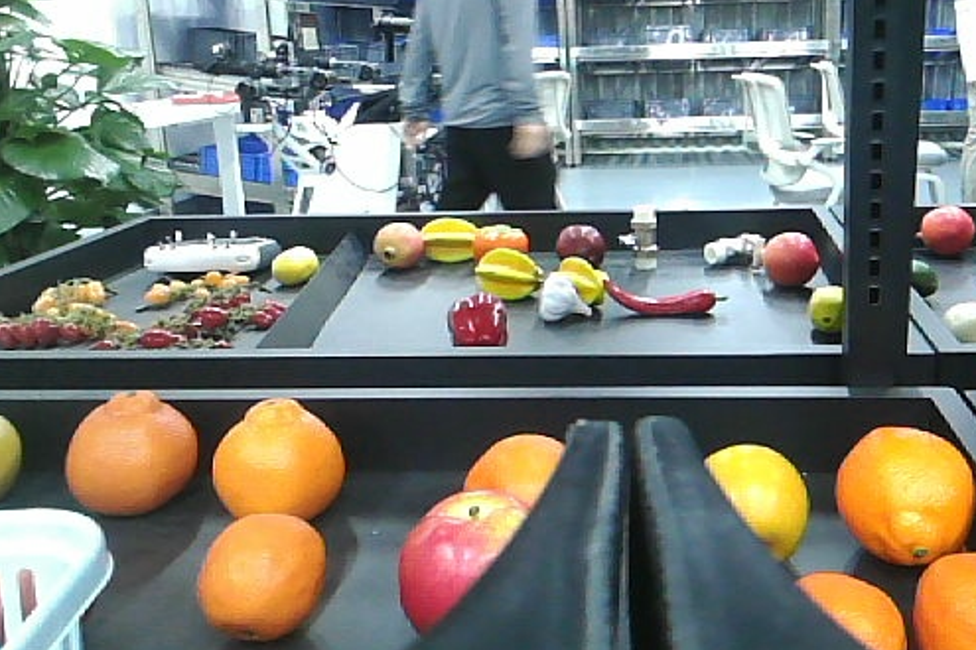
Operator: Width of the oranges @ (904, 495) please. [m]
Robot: Looks like 0.090m.
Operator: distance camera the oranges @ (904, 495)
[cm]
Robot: About 64.6cm from the camera.
